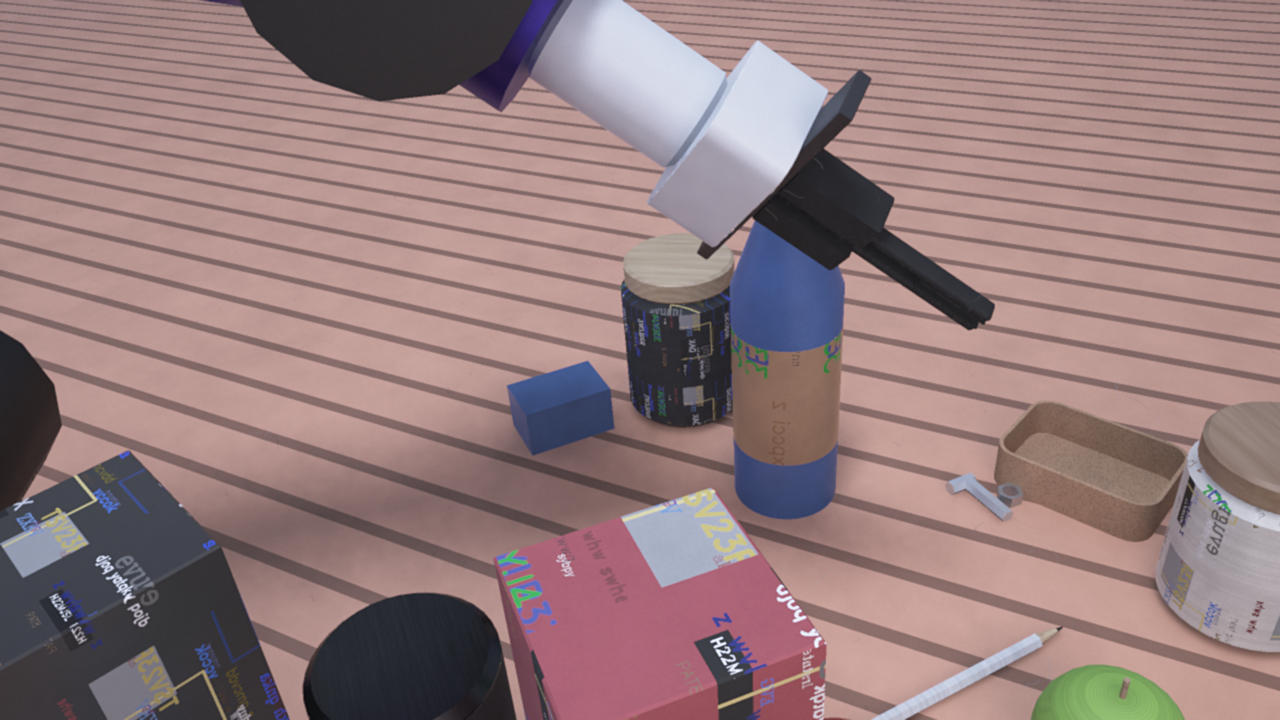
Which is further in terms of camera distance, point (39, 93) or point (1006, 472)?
point (39, 93)

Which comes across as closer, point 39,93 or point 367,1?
point 367,1

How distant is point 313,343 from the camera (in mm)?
794

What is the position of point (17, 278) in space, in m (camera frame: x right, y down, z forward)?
(-0.559, -0.073, 0.924)

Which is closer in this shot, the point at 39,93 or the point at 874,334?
the point at 874,334

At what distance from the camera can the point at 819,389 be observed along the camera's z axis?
547 mm

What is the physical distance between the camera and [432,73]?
1.199ft

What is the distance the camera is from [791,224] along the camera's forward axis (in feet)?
1.379

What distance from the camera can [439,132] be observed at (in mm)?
1161

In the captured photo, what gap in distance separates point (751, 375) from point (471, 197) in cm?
53.5

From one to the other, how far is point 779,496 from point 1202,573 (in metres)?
0.212

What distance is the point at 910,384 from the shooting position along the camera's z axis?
0.695 metres

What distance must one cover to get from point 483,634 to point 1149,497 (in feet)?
1.307

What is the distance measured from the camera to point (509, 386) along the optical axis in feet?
2.195

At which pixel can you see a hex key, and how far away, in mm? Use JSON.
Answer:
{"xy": [980, 495], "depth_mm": 590}

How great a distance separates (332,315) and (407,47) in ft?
1.650

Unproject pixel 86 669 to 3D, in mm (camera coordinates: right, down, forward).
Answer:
(-155, 87, 288)

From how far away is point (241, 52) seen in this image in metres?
1.493
